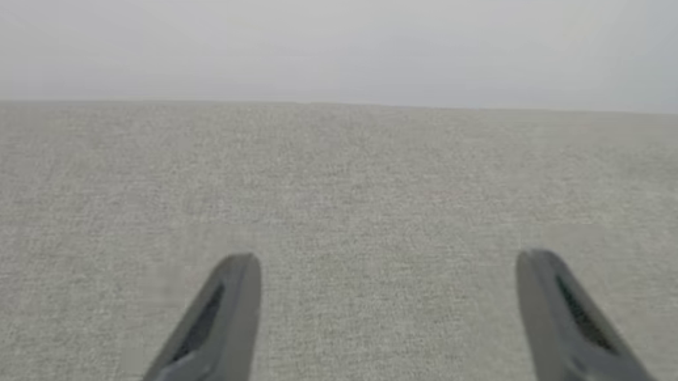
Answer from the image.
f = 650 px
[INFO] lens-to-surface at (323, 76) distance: 58.1 centimeters
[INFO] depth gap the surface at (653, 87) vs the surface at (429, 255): 35.1 centimeters
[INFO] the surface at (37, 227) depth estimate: 30.2 centimeters
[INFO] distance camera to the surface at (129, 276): 27.4 centimeters
